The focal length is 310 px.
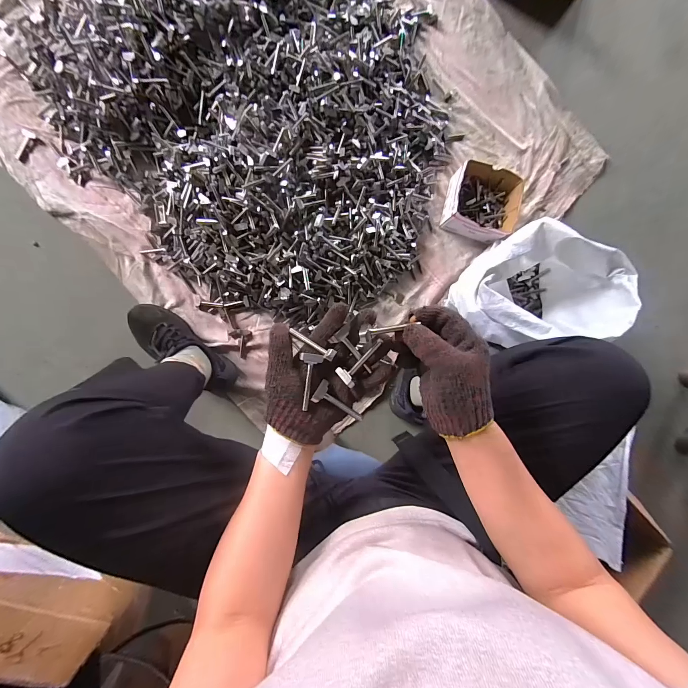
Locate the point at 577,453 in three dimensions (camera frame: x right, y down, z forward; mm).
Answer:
(289, 135, 379)

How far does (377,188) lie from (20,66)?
75.6cm

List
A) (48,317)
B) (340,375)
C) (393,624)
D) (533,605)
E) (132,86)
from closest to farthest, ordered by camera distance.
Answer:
(393,624) < (533,605) < (340,375) < (132,86) < (48,317)

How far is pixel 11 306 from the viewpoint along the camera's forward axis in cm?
62.4

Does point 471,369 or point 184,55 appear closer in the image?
point 471,369

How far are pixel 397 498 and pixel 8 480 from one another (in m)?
0.370

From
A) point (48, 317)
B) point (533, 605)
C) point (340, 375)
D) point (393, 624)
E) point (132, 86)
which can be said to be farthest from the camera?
point (48, 317)

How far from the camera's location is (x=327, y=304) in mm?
683

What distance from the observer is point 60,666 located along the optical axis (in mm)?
406

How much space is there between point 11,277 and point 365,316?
76.2cm

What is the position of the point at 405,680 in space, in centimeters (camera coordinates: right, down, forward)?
(3.4, 18.6, 16.9)

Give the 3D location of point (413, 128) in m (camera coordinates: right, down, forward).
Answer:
(0.162, -0.499, 0.711)

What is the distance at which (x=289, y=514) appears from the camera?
31.7cm

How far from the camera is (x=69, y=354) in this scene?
0.669 m

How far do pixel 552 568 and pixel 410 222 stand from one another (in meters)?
0.654

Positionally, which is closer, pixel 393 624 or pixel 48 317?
pixel 393 624

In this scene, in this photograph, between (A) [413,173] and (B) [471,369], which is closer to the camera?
(B) [471,369]

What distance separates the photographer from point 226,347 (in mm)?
663

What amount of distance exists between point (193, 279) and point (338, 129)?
0.447 metres

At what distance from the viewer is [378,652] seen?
0.170 metres

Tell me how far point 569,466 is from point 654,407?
80.4 cm

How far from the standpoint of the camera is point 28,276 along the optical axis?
2.062ft

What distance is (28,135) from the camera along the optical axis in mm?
616
